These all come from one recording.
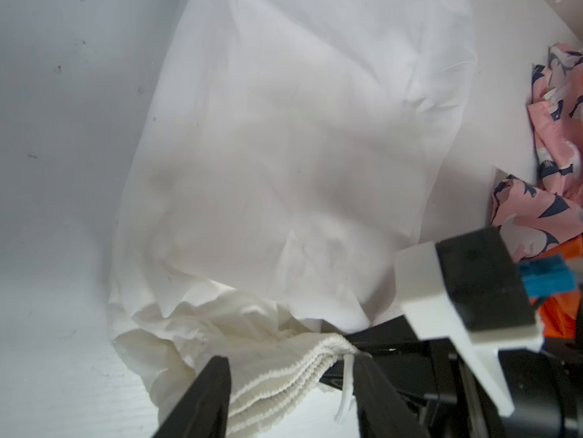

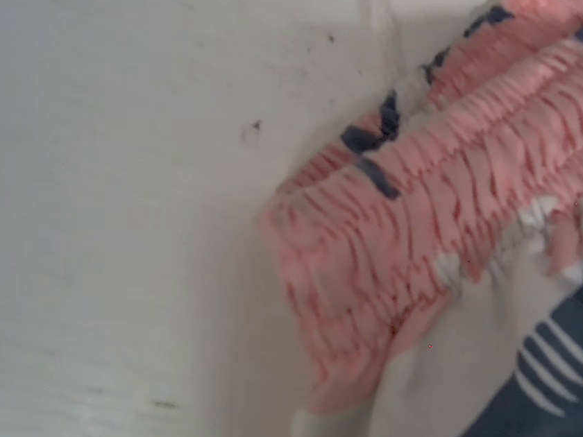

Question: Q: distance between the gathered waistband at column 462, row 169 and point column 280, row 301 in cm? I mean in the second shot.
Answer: The distance is about 4.4cm.

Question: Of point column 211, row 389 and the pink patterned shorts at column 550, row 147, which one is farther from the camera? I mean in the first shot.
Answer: I think the pink patterned shorts at column 550, row 147.

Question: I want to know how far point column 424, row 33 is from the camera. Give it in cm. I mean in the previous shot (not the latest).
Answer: The depth is 29.9cm.

